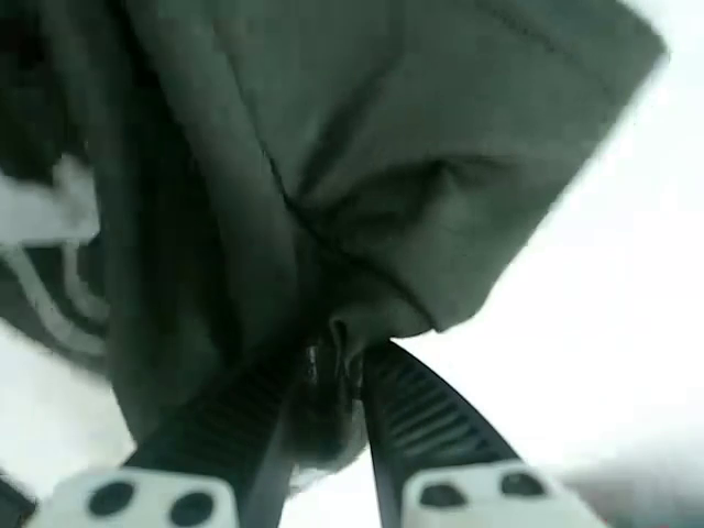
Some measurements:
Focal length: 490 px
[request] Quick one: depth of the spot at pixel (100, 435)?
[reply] About 21.6 centimeters.
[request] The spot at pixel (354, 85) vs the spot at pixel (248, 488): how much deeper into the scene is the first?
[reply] 5.6 centimeters farther.
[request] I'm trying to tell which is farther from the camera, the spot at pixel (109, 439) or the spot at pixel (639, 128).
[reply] It's the spot at pixel (109, 439).
